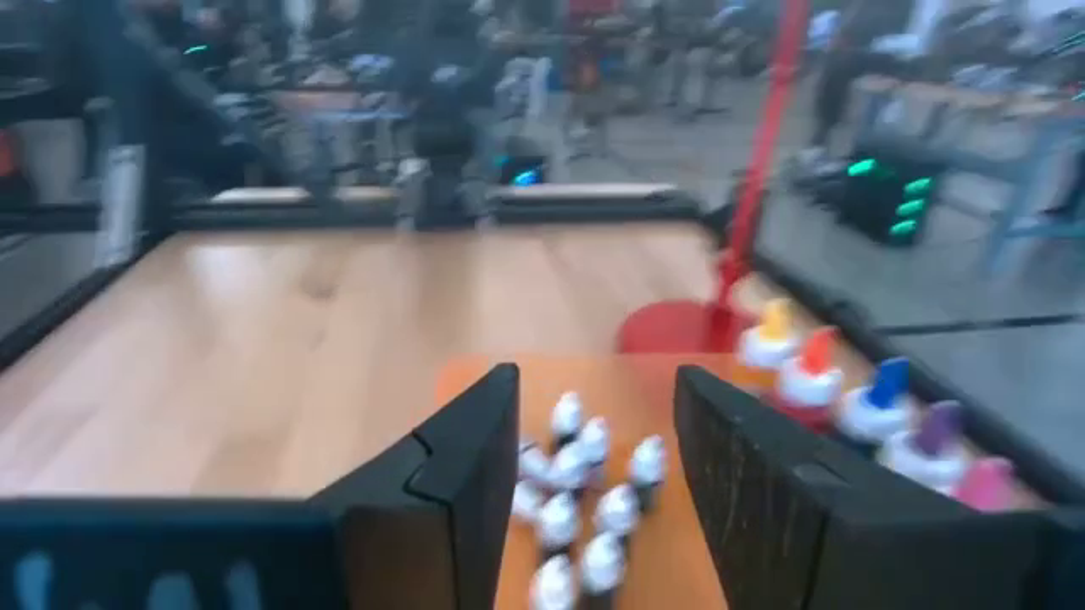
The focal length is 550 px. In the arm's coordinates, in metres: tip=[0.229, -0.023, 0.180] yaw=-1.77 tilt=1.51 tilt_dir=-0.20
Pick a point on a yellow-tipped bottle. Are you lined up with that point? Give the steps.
Yellow-tipped bottle: pixel (767, 341)
Spot straight below the gripper: below the image
Error right in the image ≈ 0.126 m
Error up in the image ≈ 0.204 m
Image right, in the arm's axes = (cos(yaw), sin(yaw)) = (cos(-1.77), sin(-1.77)) = (-0.198, -0.980)
Image up, in the arm's axes = (-sin(yaw), cos(yaw)) = (0.980, -0.198)
Move = error right * image right + error up * image up = 0.126 * (-0.198, -0.980) + 0.204 * (0.980, -0.198) = (0.175, -0.164) m
Target = tip + move = (0.229, -0.023) + (0.175, -0.164) = (0.404, -0.187) m
Distance to move = sqrt(0.175^2 + (-0.164)^2) = 0.240 m
Lined up (within 0.02 m)? 0.240 >= 0.02, so no
